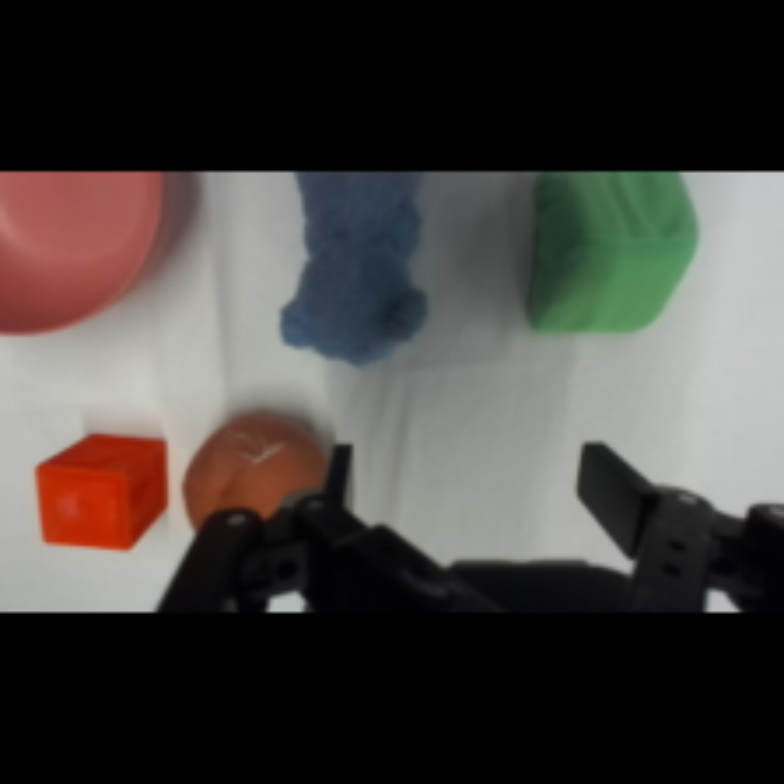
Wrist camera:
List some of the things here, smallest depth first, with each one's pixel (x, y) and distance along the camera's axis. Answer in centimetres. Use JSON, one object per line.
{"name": "blue teddy bear", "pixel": [355, 302], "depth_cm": 20.7}
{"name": "green block", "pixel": [610, 246], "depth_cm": 21.5}
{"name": "orange ball", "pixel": [257, 463], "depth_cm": 24.2}
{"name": "red cube", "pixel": [106, 491], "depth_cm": 26.2}
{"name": "pink bowl", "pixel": [71, 243], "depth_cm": 26.6}

